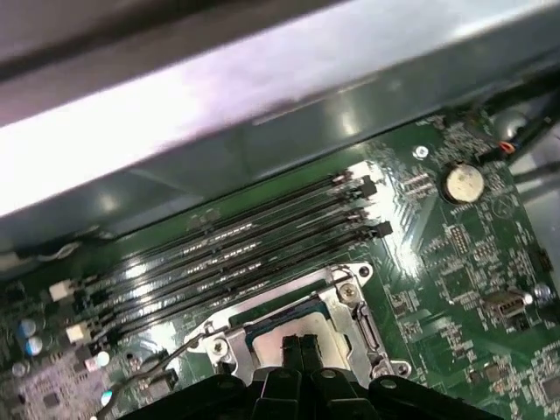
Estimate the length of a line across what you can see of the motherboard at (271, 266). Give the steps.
Actual size ≈ 26.3 cm
Edges: (43, 266), (551, 266)
Size in the image = 551 − 43 = 508 px
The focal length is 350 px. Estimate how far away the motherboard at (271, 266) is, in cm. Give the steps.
Distance from the camera = focal length × actual size / size in the image = 350 × 26.3 / 508 = 18.1 cm
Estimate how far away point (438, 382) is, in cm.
18.3
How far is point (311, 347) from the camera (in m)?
0.144
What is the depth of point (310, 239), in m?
0.177
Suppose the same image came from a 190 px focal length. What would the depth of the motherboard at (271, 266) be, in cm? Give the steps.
Distance from the camera = focal length × actual size / size in the image = 190 × 26.3 / 508 = 9.8 cm
